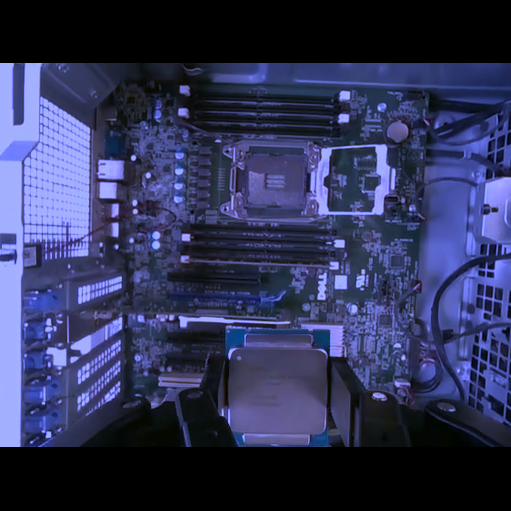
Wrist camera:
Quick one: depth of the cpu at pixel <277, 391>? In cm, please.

15.4

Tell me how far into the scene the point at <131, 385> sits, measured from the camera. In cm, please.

35.7

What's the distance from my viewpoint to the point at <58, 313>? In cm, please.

24.4

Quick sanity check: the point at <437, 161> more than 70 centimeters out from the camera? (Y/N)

N

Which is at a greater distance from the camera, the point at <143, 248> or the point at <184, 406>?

point at <143, 248>

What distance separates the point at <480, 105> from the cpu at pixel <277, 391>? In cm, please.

36.5

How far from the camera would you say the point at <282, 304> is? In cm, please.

35.5

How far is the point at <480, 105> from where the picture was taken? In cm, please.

36.1

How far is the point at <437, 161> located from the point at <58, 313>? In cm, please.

36.7

